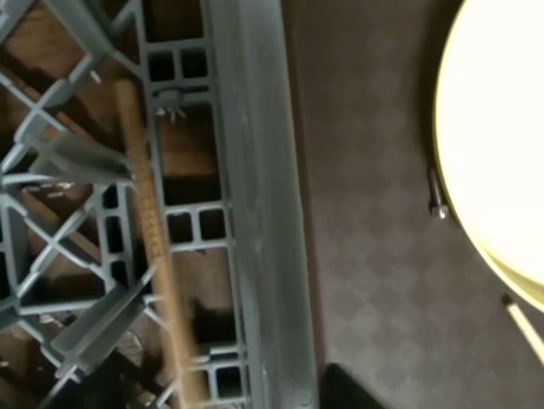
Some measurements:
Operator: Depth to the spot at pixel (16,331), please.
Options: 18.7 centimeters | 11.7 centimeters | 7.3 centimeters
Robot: 18.7 centimeters
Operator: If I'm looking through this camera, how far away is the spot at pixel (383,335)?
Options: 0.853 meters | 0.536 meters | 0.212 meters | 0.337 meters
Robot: 0.212 meters
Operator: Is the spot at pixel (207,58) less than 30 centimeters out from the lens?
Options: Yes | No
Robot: Yes
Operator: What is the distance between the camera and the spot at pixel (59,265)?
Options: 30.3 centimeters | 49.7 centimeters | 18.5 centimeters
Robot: 18.5 centimeters
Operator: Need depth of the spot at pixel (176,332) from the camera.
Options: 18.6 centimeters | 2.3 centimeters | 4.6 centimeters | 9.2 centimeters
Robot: 18.6 centimeters
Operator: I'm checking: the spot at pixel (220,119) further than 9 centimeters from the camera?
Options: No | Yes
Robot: Yes
